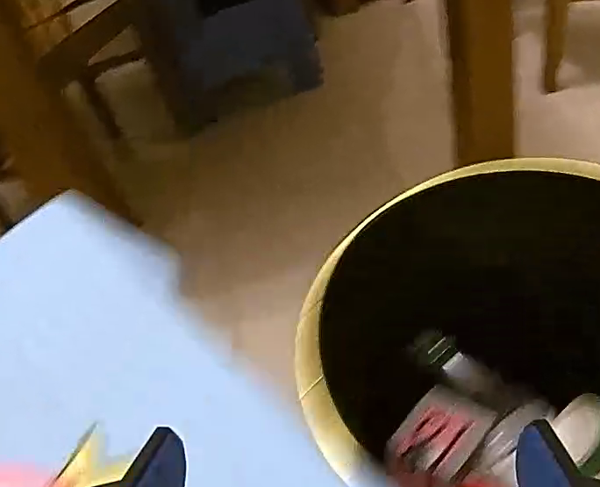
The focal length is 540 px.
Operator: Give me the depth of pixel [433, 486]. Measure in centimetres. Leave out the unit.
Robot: 33.0
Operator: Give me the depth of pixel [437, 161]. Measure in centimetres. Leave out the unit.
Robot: 112.1
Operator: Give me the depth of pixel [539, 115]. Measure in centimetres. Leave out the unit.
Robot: 116.1
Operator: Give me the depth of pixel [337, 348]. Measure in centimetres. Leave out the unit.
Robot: 28.7
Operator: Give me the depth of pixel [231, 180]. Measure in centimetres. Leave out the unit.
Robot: 125.6
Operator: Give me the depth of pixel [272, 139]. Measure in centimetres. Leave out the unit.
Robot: 135.0
